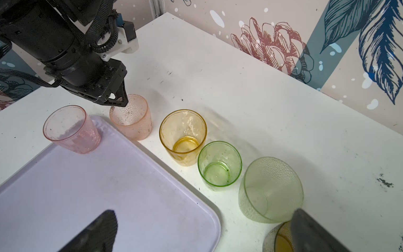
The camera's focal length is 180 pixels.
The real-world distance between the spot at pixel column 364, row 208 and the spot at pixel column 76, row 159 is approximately 0.573m.
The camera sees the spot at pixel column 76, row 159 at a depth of 0.381m.
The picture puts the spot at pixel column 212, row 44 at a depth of 0.565m.
